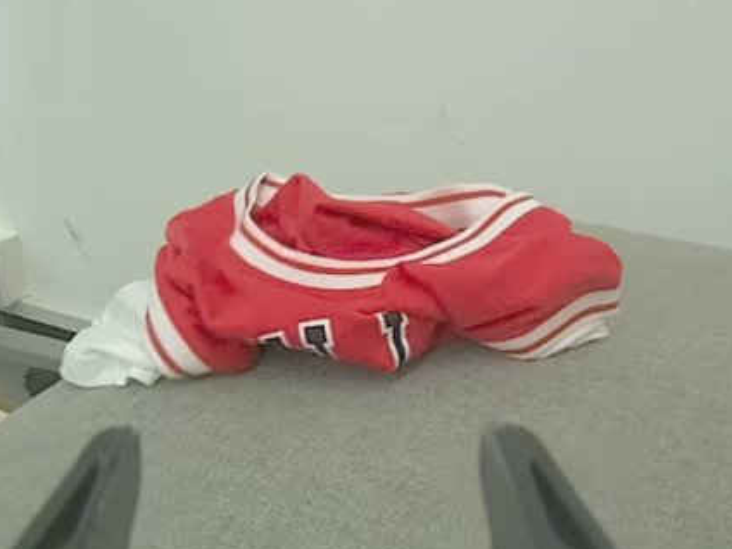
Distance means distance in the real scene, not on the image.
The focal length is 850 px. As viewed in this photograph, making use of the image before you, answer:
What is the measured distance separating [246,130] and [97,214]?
227 mm

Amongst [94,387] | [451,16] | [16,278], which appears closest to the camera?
[94,387]

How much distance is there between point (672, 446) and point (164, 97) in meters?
0.691

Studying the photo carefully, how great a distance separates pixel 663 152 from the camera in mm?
712

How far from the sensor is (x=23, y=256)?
1024mm

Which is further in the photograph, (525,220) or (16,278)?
(16,278)

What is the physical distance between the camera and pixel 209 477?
311 millimetres

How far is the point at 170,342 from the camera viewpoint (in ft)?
1.194

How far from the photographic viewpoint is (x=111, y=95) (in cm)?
90.3

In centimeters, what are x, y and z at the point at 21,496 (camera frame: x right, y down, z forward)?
(-13.4, 8.5, 30.5)

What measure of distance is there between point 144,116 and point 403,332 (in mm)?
625

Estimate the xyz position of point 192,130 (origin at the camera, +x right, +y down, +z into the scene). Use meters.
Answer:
(-0.178, -0.146, 0.877)

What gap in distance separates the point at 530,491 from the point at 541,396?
10.49 inches

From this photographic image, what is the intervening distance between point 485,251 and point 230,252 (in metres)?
0.120

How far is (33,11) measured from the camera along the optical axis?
0.908m

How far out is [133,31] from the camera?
871mm

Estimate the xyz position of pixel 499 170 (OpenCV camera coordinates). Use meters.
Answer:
(0.117, -0.088, 0.765)

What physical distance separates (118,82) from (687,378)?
706 millimetres

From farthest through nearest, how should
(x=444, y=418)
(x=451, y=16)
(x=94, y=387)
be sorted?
(x=451, y=16), (x=94, y=387), (x=444, y=418)

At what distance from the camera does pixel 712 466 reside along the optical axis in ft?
1.016

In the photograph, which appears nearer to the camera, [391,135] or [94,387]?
[94,387]

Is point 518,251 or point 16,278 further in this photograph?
point 16,278

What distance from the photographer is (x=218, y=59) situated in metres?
0.844
